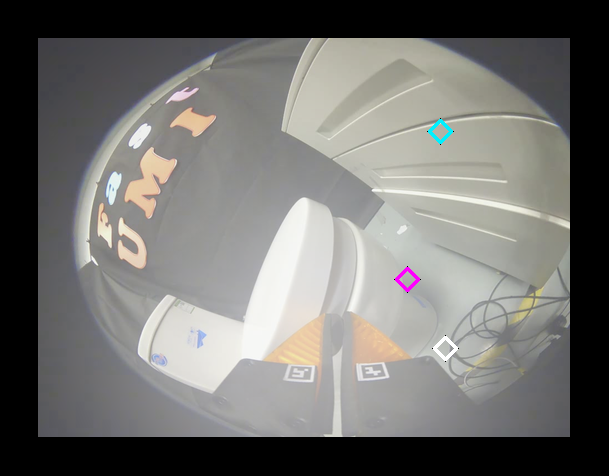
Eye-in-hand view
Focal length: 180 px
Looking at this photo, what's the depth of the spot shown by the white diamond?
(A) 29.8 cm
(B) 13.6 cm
(A)
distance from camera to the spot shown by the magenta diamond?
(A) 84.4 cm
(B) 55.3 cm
(B)
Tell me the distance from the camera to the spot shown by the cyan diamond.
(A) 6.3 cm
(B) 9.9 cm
(B)
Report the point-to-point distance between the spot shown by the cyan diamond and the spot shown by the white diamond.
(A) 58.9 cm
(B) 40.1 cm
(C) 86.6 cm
(A)
